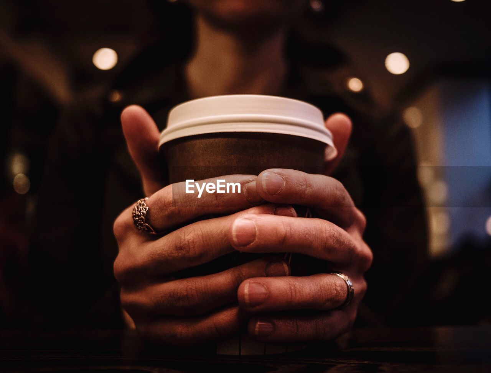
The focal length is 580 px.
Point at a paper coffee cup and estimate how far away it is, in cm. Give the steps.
Pixel: (245, 153)
Opposite edges: (243, 94), (249, 353)
Span in pixels = √((249 - 243)² + (353 - 94)²) = 259 px
True span ≈ 13.0 cm
Depth = focal length · true span / span in pixels = 580 · 13.0 / 259 = 29.1 cm
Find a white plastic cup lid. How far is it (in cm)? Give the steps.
Pixel: (248, 118)
Opposite edges: (168, 115), (323, 121)
Span in pixels = √((323 - 168)² + (121 - 115)²) = 155 px
True span ≈ 7.8 cm
Depth = focal length · true span / span in pixels = 580 · 7.8 / 155 = 29.2 cm
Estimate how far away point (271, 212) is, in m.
0.28
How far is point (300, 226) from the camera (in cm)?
27.7
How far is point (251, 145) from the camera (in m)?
0.28
